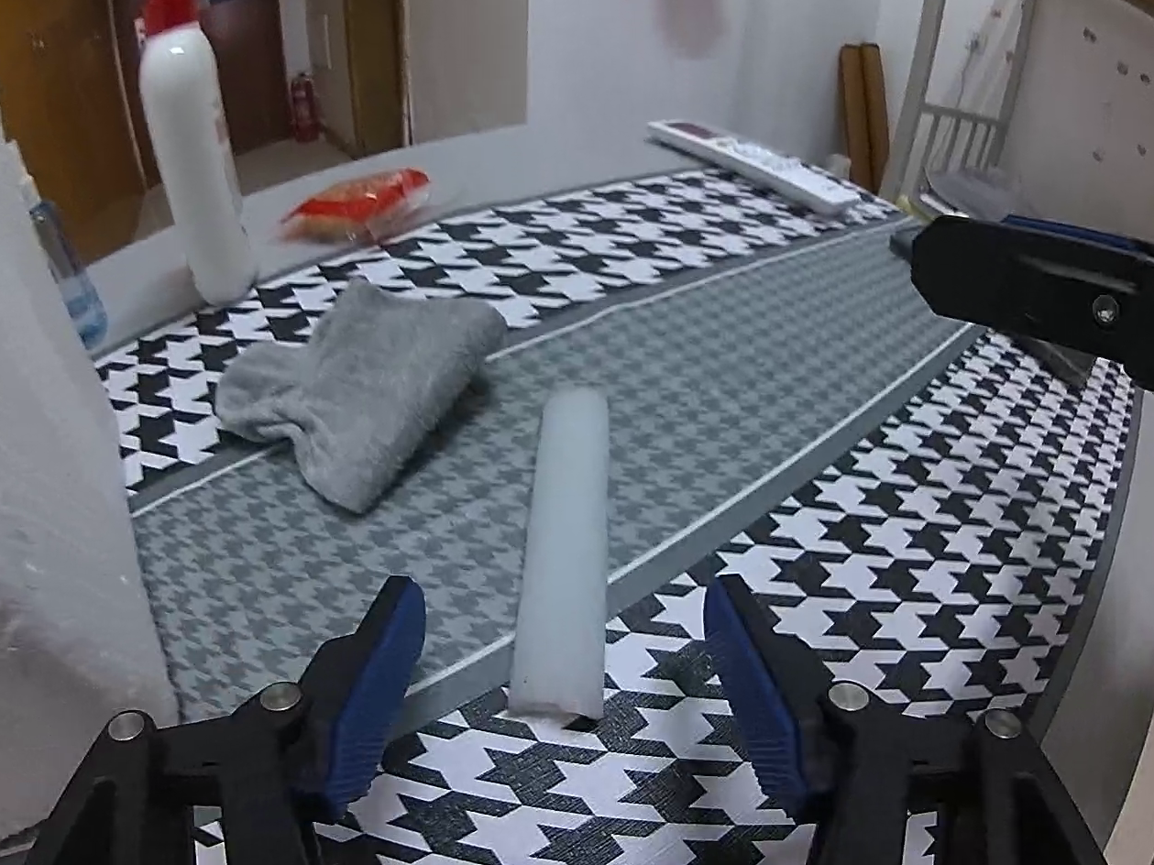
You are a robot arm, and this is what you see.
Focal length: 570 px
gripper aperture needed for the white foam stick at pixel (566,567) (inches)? Roughly 0.8 in
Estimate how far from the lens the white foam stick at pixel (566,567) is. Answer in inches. Roughly 5.7 in
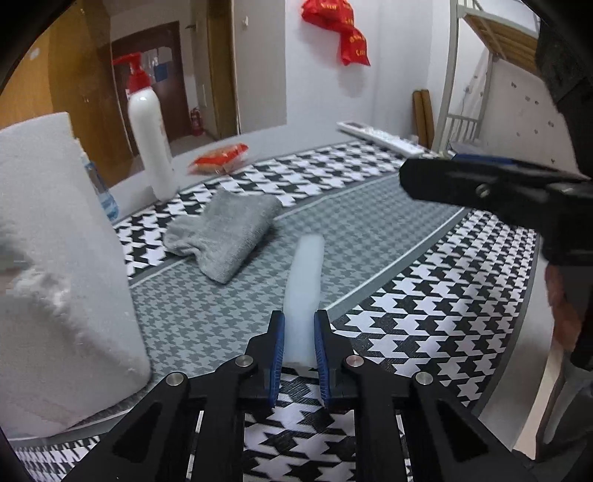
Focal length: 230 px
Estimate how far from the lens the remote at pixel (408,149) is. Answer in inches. Roughly 12.9 in
